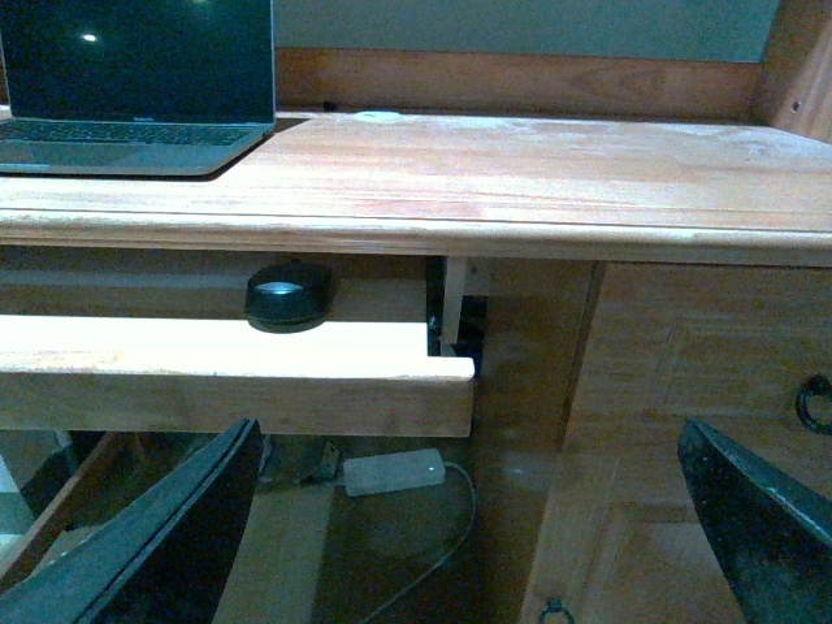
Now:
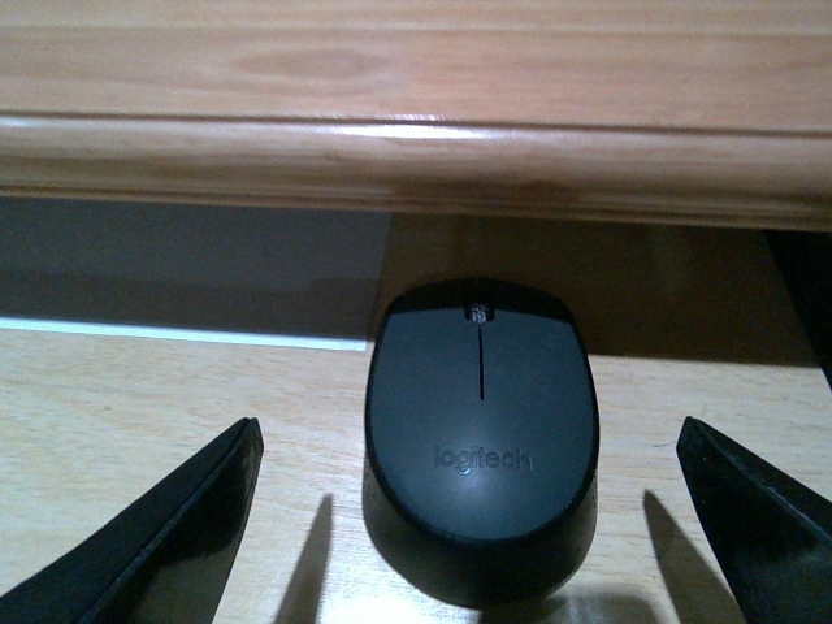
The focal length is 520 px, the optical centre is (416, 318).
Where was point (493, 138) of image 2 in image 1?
[267, 219]
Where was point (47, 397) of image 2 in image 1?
[75, 338]
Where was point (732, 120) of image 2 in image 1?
[341, 215]
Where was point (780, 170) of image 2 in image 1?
[351, 227]
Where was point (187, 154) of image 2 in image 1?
[168, 223]
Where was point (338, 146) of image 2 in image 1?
[219, 221]
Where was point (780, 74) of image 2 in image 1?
[364, 208]
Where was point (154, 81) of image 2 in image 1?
[158, 206]
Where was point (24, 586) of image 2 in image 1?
on the gripper
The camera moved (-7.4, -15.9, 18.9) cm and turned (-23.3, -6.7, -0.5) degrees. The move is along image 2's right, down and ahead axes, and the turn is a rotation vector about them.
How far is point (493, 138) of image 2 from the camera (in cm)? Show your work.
Match in image 1: (267, 219)
Lens distortion: small
With the camera's turn undone = (267, 219) rotated by (23.3, 6.7, 0.5) degrees = (313, -28)
Disparity in x = 313 - 493 = -180 px
Pixels from centre = 313 - 416 = -103 px
Depth = (focal length · move right - pixels from centre · move ahead) / disparity = (520 · (-7.4) - (-103) · 18.9) / (-180) = (-3848 - (-1946.7)) / (-180) = -1901.3 / (-180) = 10.6 cm
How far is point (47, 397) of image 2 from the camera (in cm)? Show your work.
Match in image 1: (75, 338)
Lens distortion: small
With the camera's turn undone = (75, 338) rotated by (23.3, 6.7, 0.5) degrees = (138, 121)
Disparity in y = 121 - 397 = -276 px
Pixels from centre = 121 - 318 = -197 px
Depth = (focal length · move down - pixels from centre · move ahead) / disparity = (520 · (-15.9) - (-197) · 18.9) / (-276) = (-8268 - (-3723.3)) / (-276) = -4544.7 / (-276) = 16.5 cm
